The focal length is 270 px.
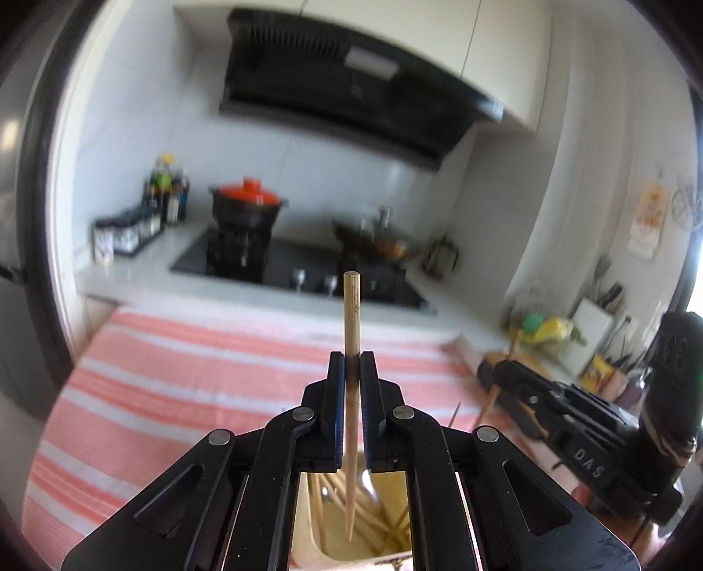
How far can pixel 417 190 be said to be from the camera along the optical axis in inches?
42.89

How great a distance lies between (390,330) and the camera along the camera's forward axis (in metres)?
0.64

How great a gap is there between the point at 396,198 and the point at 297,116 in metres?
0.53

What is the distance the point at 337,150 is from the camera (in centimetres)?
94.6

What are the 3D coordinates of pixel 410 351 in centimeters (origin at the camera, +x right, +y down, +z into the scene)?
(15.3, 15.1, 65.5)

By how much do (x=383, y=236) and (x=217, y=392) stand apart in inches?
22.73

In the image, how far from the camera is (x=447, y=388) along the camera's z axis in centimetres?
55.7

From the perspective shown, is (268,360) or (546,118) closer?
(268,360)

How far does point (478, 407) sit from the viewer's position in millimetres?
514

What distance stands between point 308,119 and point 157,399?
898mm

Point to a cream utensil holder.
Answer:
[307,527]

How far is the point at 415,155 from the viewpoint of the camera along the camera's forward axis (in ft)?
3.04

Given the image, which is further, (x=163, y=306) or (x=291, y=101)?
(x=291, y=101)

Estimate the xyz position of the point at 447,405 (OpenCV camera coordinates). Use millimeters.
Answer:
(205, 237, 502)

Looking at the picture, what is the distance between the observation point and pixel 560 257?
2.470 feet

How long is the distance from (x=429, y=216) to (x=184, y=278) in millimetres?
1010

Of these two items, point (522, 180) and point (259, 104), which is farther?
point (522, 180)

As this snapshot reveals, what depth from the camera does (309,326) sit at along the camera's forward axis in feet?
1.90
